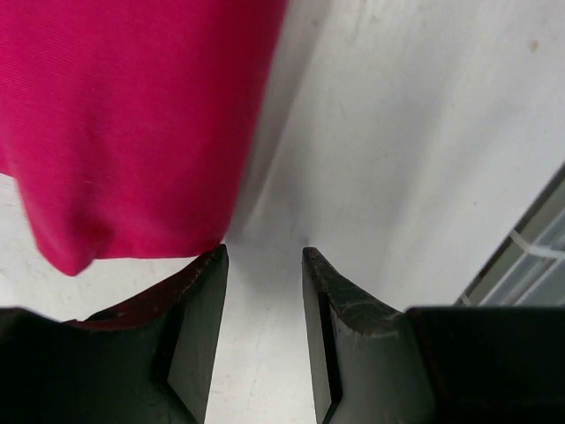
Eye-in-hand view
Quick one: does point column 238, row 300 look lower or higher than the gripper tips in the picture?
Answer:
lower
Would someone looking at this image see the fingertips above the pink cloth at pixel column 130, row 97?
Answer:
no
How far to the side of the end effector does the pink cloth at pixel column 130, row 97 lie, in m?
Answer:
0.034 to the left
